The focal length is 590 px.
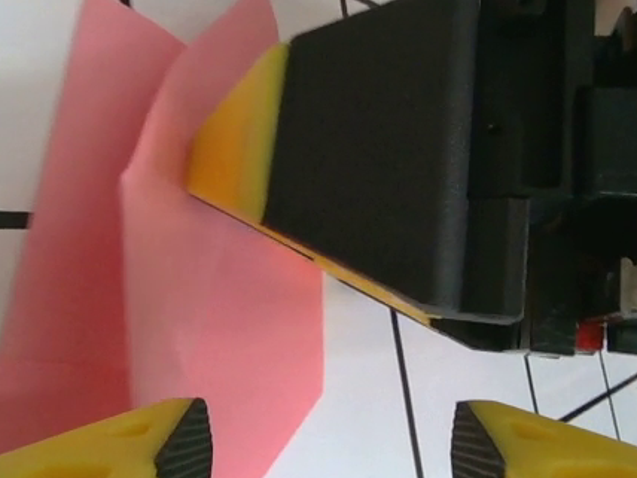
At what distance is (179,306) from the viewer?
156 mm

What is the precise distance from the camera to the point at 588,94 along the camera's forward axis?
0.096 metres

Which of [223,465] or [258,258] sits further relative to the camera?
[258,258]

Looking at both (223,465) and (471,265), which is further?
(223,465)

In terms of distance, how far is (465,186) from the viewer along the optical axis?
0.317ft

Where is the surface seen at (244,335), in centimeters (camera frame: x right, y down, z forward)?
(-2.1, 2.7, 16.9)

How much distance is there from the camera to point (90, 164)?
0.145 meters

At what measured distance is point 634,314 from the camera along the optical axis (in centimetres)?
9.5

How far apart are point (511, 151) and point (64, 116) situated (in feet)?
0.345

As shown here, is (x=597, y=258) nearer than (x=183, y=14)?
Yes

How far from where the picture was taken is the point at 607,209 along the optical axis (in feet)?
0.335

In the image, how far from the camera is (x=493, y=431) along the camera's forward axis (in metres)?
0.078

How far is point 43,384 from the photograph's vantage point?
0.421 feet

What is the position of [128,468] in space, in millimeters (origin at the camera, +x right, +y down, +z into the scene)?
(-22, 27, 70)

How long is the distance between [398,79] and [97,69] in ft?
0.291

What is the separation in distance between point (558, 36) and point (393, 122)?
0.113 ft

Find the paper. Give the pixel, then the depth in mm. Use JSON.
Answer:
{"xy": [222, 298], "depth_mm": 166}

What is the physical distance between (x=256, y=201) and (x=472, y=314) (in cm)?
4.3
